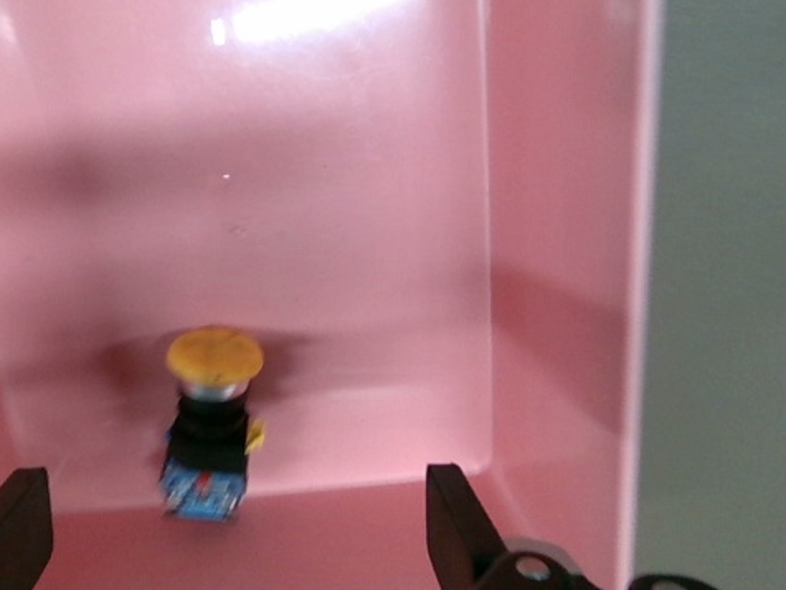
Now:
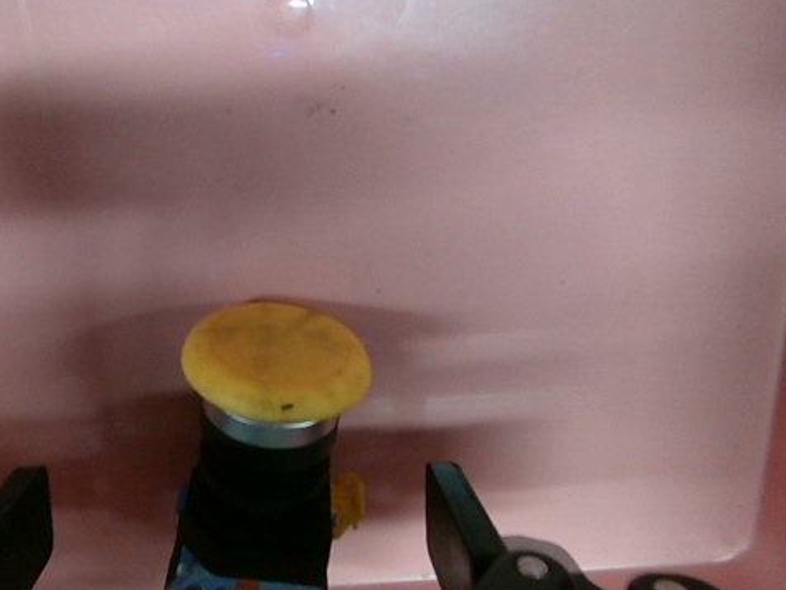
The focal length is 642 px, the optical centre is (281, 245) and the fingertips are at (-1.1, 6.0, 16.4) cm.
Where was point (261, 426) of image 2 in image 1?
[207, 391]
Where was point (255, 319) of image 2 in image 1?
[205, 337]
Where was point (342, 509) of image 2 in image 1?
[253, 438]
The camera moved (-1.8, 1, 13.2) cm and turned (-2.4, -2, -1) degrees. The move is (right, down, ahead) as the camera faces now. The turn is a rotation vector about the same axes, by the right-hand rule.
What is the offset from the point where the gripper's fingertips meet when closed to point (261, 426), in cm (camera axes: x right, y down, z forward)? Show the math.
Same point in image 1: (207, 391)
Lens distortion: small
Corrected for the turn = (207, 391) rotated by (2.4, 2, 1) degrees = (228, 361)
Shift in y = 361 - 426 = -65 px
Pixels from centre = 361 - 245 = 116 px
Depth = (focal length * move down - pixels from centre * move ahead) / shift = (642 * 1 - 116 * 13.2) / (-65) = (642 - 1531.2) / (-65) = -889.2 / (-65) = 13.7 cm
Right of the camera = (x - centre x) * depth / focal length = (261 - 281) * 13.7 / 642 = -0.4 cm
Down from the camera = (y - centre y) * depth / focal length = (426 - 245) * 13.7 / 642 = 3.9 cm
Offset = (right, down, depth) - fingertips = (-0.4, 3.9, 13.7) - (-1.1, 6.0, 16.4) = (0.7, -2.1, -2.7) cm
Would closing now pinch that exact spot? no
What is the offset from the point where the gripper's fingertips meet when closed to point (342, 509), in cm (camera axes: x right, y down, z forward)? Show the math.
Same point in image 1: (253, 438)
Lens distortion: small
Corrected for the turn = (253, 438) rotated by (2.4, 2, 1) degrees = (273, 409)
Shift in y = 409 - 509 = -100 px
Pixels from centre = 409 - 245 = 164 px
Depth = (focal length * move down - pixels from centre * move ahead) / shift = (642 * 1 - 164 * 13.2) / (-100) = (642 - 2164.8) / (-100) = -1522.8 / (-100) = 15.2 cm
Right of the camera = (x - centre x) * depth / focal length = (342 - 281) * 15.2 / 642 = 1.4 cm
Down from the camera = (y - centre y) * depth / focal length = (509 - 245) * 15.2 / 642 = 6.3 cm
Offset = (right, down, depth) - fingertips = (1.4, 6.3, 15.2) - (-1.1, 6.0, 16.4) = (2.5, 0.3, -1.2) cm
Would closing now pinch that exact spot? maybe
